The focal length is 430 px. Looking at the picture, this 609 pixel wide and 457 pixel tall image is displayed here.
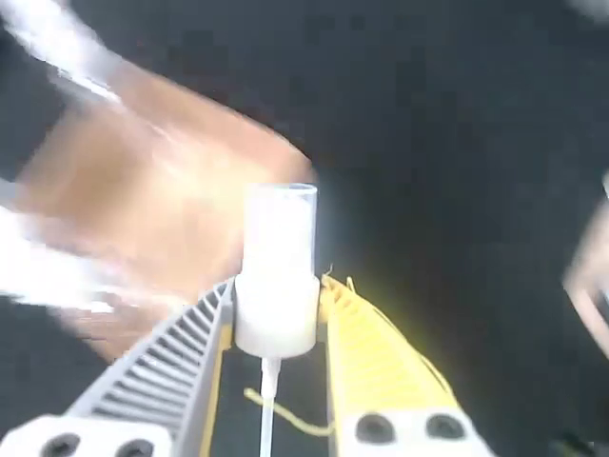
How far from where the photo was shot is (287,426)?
25.9cm

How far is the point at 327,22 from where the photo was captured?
391 mm

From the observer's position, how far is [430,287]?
27.3cm

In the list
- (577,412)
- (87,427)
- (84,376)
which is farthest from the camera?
(84,376)

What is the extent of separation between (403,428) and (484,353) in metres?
0.199

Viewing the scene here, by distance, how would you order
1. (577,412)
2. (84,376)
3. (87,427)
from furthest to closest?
(84,376) > (577,412) > (87,427)

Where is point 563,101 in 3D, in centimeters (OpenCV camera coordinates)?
(19.0, -8.4, 30.2)

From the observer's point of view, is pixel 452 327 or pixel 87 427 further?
pixel 452 327

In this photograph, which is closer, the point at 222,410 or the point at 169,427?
the point at 169,427

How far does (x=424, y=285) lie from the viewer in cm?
27.4

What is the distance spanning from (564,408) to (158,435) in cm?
23.5

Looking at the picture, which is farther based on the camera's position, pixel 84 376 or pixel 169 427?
pixel 84 376

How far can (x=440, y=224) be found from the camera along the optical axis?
0.958ft

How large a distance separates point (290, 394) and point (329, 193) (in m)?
0.141

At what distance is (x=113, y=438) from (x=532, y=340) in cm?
24.2

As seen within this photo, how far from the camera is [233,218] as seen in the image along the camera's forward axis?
0.316m

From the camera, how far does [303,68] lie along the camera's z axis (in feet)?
1.240

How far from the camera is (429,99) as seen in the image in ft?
1.085

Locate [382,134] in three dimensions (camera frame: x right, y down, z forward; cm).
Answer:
(6.9, -6.7, 33.0)

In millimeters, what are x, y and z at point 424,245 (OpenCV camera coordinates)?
(89, 15, 288)

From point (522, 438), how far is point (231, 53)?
0.364 metres

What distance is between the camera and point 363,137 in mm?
333

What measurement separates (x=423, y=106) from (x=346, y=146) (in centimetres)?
6.5
